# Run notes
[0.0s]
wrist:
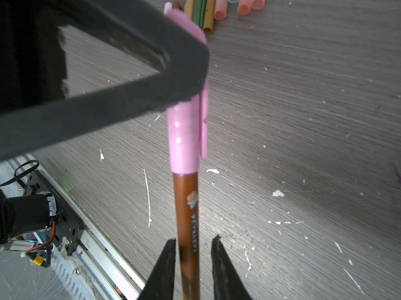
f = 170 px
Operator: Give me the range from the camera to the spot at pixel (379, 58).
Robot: 0.160 m
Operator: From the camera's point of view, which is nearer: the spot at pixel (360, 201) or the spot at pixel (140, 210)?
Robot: The spot at pixel (360, 201)
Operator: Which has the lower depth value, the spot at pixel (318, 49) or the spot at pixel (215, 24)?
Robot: The spot at pixel (318, 49)
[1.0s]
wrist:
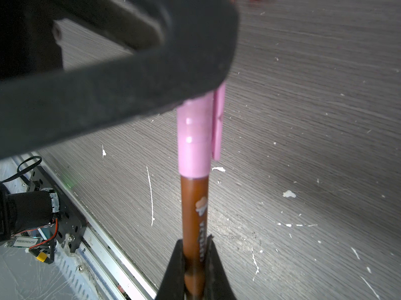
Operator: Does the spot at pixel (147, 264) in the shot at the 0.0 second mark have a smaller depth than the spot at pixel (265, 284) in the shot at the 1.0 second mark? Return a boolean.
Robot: False
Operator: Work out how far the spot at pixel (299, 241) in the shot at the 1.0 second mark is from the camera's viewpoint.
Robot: 0.164 m
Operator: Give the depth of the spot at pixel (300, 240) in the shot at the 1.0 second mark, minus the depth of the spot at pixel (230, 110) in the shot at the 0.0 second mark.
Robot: -0.045 m
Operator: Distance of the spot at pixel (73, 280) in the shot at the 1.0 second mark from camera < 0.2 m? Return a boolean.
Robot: False
